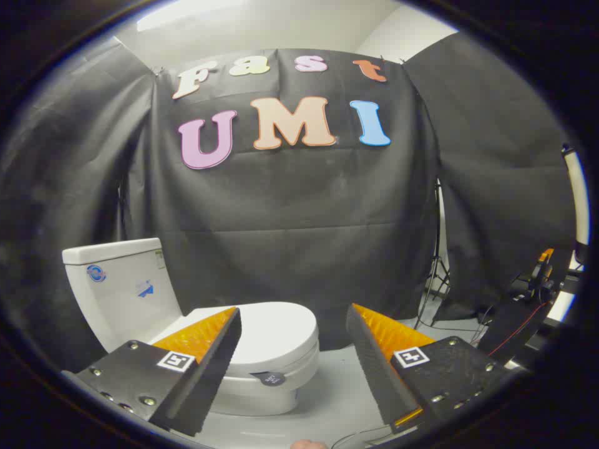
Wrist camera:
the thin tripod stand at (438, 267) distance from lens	98.4 cm
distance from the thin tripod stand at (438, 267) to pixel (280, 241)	93.9 cm
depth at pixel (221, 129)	84.3 cm
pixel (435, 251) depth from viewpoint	94.3 cm
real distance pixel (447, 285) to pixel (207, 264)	131.6 cm
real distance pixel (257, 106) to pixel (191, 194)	58.1 cm
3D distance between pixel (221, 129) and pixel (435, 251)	132.8 cm
